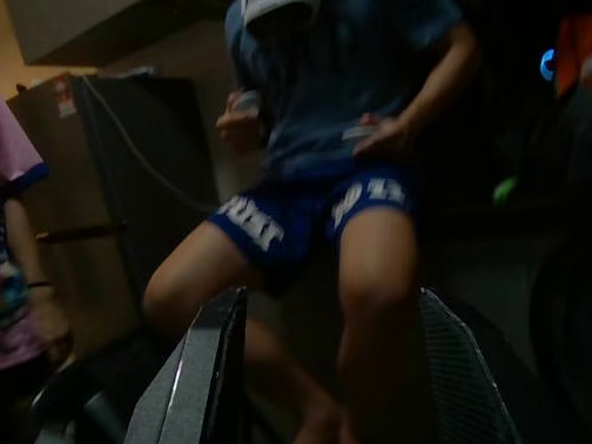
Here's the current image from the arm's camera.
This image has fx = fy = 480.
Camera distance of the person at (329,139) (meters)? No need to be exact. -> Roughly 0.97 m.
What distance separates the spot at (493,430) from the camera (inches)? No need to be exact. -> Estimated at 3 in.
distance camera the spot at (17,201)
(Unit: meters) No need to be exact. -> 1.35 m, roughly.
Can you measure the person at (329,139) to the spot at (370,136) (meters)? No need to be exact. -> Around 0.10 m.
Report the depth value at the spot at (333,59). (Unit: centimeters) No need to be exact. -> Roughly 98 cm.
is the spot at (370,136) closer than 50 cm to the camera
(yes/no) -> no
